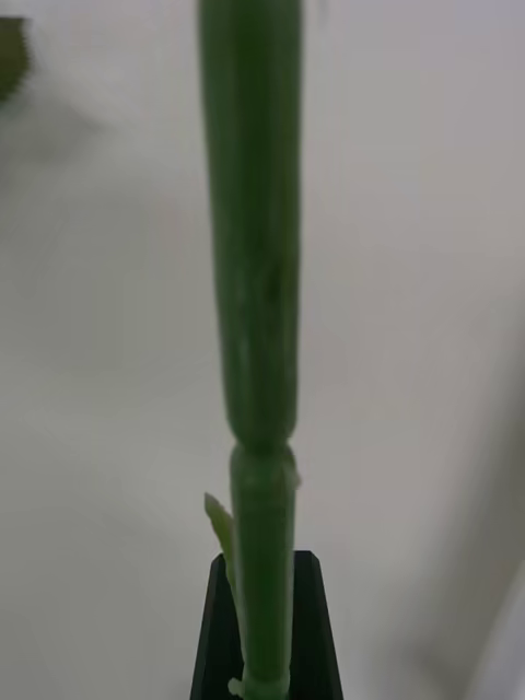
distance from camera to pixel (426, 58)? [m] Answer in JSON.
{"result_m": 0.199}
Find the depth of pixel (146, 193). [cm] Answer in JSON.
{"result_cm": 22.6}
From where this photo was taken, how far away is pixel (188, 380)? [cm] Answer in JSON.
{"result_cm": 21.1}
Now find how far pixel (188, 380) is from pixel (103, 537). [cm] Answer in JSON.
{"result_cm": 9.0}
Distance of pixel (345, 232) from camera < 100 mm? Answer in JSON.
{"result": false}
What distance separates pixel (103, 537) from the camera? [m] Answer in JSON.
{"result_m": 0.213}
